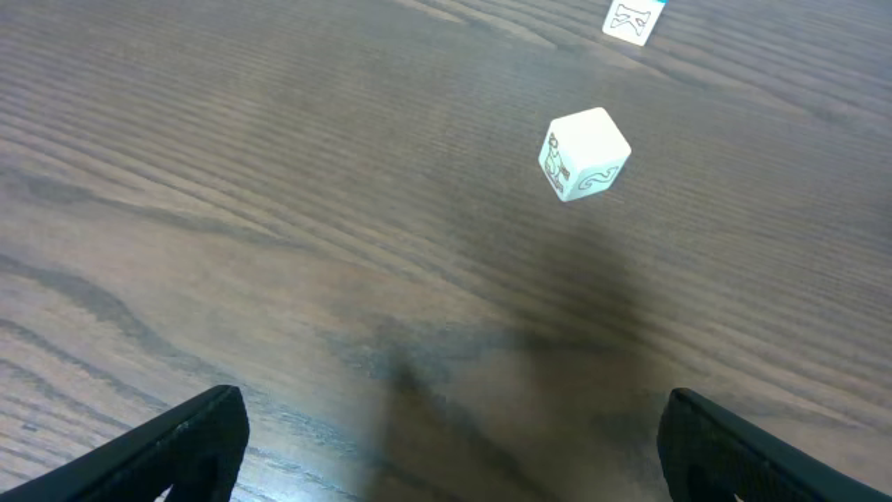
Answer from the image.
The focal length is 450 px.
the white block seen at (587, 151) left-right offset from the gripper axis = right: 6 cm
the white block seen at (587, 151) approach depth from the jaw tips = 14 cm
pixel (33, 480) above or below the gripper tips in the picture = below
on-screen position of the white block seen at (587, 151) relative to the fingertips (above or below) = above
